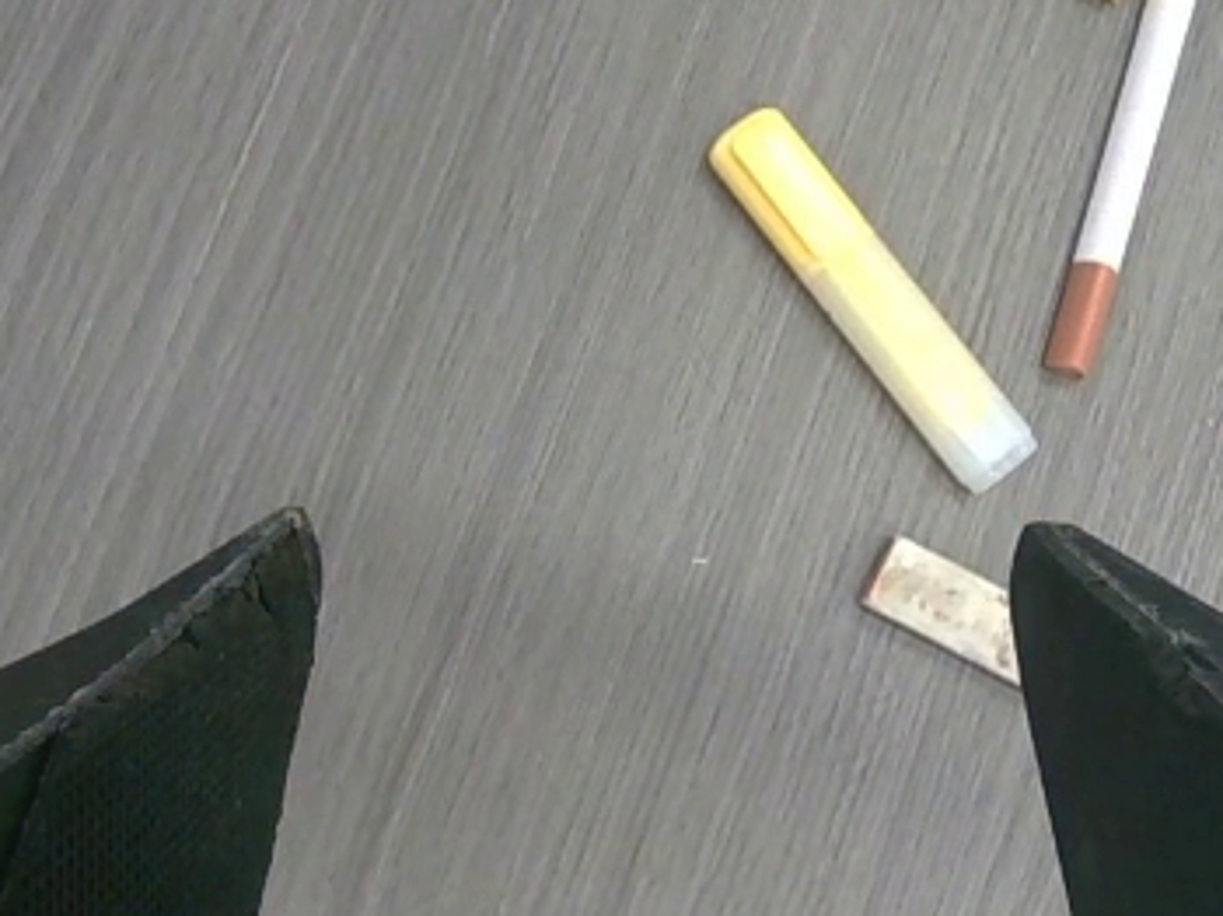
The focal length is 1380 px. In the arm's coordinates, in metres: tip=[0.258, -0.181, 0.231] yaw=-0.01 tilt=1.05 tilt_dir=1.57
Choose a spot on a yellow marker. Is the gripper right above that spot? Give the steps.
Yellow marker: pixel (763, 159)
Going straight down, the gripper lands at: (696, 584)
Gap right in the picture ≈ 0.018 m
Gap up in the picture ≈ 0.111 m
Picture right, in the arm's axes = (cos(yaw), sin(yaw)) = (cos(-0.01), sin(-0.01)) = (1.000, -0.010)
Picture up, in the arm's axes = (-sin(yaw), cos(yaw)) = (0.010, 1.000)
Move = gap right * picture right + gap up * picture up = 0.018 * (1.000, -0.010) + 0.111 * (0.010, 1.000) = (0.019, 0.111) m
Goal = tip + move = (0.258, -0.181) + (0.019, 0.111) = (0.277, -0.070) m
Distance to move = sqrt(0.019^2 + 0.111^2) = 0.113 m
Lined up (within 0.02 m)? 0.113 >= 0.02, so no
